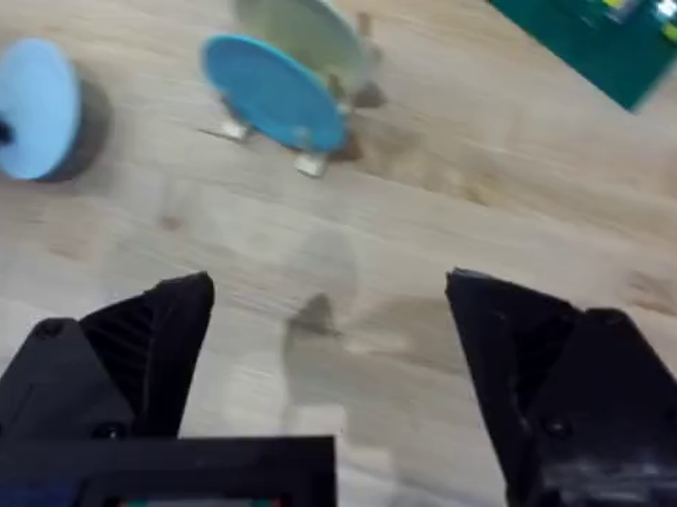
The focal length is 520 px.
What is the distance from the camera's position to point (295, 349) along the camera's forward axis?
410 mm

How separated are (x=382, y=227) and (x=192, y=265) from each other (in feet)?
0.52

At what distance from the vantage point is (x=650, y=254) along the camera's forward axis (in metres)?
0.41

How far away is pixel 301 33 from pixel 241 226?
156 millimetres

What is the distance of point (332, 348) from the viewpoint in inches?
16.09

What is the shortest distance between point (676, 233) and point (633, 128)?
0.09 m

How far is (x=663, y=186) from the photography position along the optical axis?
416mm

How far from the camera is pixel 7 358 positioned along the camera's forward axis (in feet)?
1.37

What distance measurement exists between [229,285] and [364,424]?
0.15 metres

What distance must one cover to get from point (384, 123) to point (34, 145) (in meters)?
0.29

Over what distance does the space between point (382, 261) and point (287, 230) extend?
0.269ft

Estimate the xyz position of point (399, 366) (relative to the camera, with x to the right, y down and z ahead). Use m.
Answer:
(0.048, 0.089, 0.405)

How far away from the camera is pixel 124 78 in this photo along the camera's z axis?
1.455 ft

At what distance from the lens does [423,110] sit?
16.96 inches

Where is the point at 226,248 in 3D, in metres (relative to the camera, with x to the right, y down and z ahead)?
(-0.092, -0.004, 0.422)

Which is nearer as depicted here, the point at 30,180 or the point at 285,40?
the point at 285,40

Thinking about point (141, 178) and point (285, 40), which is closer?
point (285, 40)

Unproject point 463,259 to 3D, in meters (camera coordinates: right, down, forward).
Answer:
(0.099, 0.005, 0.414)

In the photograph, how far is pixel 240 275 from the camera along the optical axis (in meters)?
0.42

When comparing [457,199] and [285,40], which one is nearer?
[285,40]

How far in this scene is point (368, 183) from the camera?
0.42 metres
